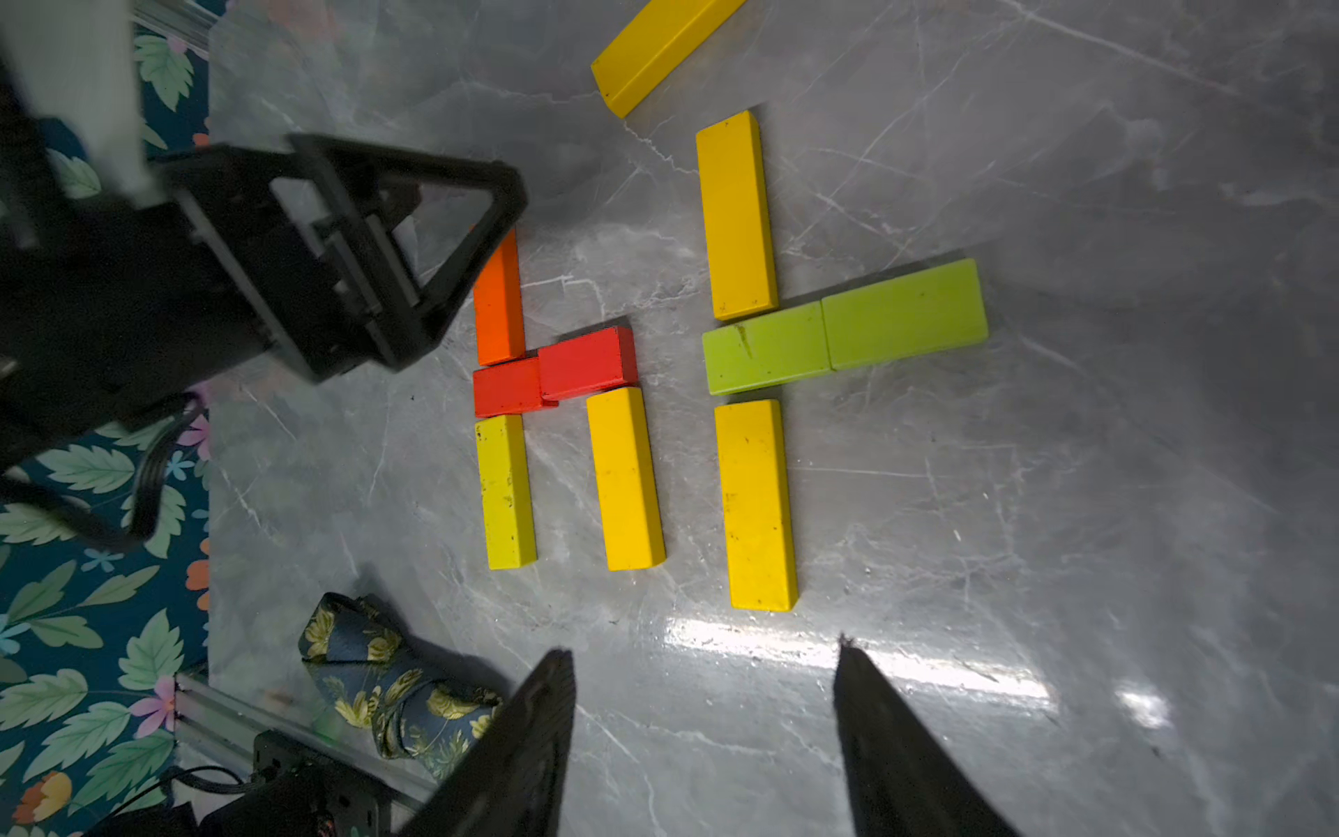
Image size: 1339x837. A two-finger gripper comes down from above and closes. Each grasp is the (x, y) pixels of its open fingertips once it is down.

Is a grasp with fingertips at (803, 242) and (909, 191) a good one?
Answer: No

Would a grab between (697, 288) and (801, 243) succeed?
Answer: Yes

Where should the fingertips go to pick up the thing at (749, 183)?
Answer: [[688, 338], [802, 246]]

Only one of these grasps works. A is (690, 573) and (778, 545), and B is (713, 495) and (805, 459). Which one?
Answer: B

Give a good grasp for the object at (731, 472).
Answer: [[711, 503], [812, 501]]

